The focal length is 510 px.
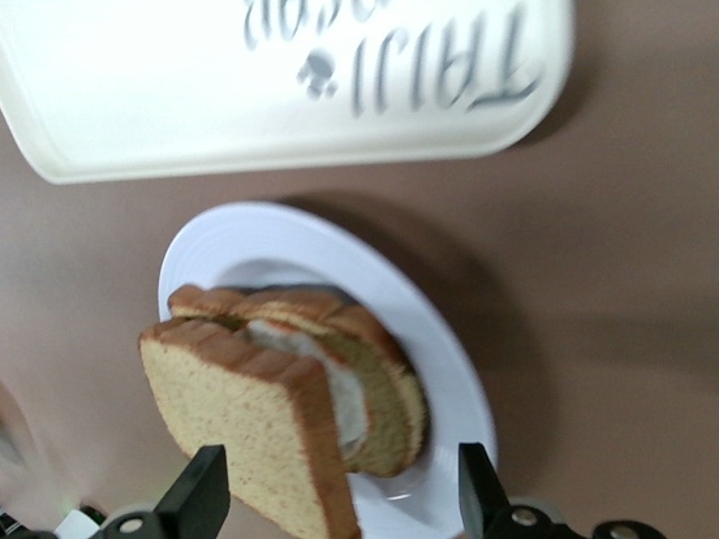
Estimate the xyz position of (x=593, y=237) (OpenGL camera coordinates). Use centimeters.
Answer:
(9.0, 1.2, -19.0)

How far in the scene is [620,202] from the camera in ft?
0.588

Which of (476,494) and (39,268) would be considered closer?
(476,494)

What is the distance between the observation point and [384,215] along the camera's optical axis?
0.783 feet

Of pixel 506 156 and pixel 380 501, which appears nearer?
pixel 506 156

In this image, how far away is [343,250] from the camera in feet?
0.717

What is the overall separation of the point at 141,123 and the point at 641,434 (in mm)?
311

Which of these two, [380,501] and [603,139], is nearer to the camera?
[603,139]

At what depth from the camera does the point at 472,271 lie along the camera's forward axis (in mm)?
225

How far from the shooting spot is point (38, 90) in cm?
34.7

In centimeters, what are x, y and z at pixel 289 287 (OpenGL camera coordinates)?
(-3.7, -0.9, -27.5)

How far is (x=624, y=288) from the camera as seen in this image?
19.1 centimetres

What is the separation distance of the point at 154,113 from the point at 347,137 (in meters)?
0.133

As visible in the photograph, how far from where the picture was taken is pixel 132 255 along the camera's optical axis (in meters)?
0.375

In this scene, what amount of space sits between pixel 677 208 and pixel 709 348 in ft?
0.185

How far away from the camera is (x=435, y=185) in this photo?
0.217 meters

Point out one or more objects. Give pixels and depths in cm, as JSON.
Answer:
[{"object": "plate", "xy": [443, 357], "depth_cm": 21.4}]

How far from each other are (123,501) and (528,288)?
0.637 m
